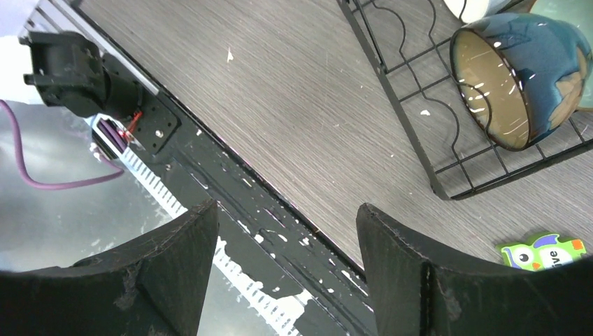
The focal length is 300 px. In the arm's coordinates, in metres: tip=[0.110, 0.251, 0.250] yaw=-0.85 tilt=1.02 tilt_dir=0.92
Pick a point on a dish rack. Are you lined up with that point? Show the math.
Dish rack: pixel (404, 29)
Where the gripper would land if lowered vertically: (348, 206)
Error right in the picture ≈ 0.075 m
Error up in the picture ≈ 0.215 m
Picture right, in the arm's axes = (cos(yaw), sin(yaw)) = (cos(-0.85), sin(-0.85)) = (0.660, -0.751)
Picture up, in the arm's axes = (-sin(yaw), cos(yaw)) = (0.751, 0.660)
Move = error right × picture right + error up × picture up = 0.075 × (0.660, -0.751) + 0.215 × (0.751, 0.660) = (0.211, 0.086) m
Goal = tip + move = (0.110, 0.251) + (0.211, 0.086) = (0.321, 0.337) m
Distance to move = √(0.211² + 0.086²) = 0.228 m
Lined up (within 0.02 m)? 0.228 ≥ 0.02, so no
